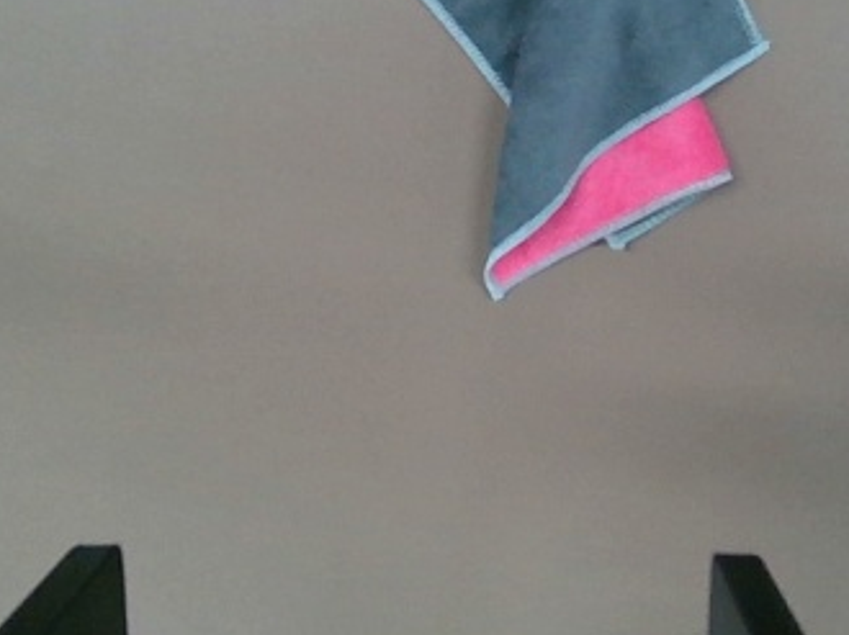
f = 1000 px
Q: lateral offset of the towel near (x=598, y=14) from the end effector's fingertips. Tell me briefly. -> From here, 0.069 m to the right.
What is the vertical displacement of the towel from the gripper axis in the tool frame? Answer in a sentence. -> Go 0.120 m up.
